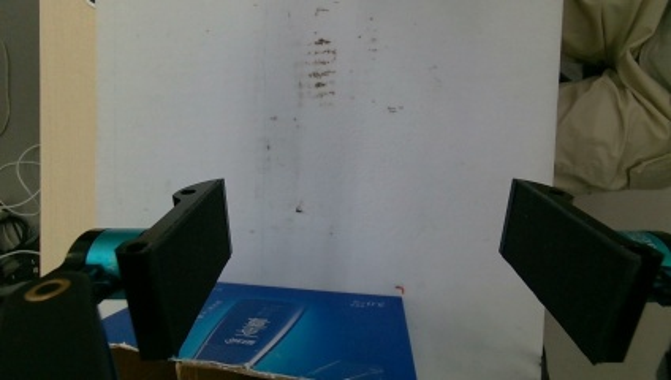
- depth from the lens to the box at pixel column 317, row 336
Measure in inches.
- 10.5 inches
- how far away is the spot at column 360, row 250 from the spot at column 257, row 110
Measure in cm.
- 18.9 centimetres
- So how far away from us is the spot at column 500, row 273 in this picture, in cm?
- 35.0 centimetres
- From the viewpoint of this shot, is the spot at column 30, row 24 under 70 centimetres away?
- no
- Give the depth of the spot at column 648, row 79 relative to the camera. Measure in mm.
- 433 millimetres
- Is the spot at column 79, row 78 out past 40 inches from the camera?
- no
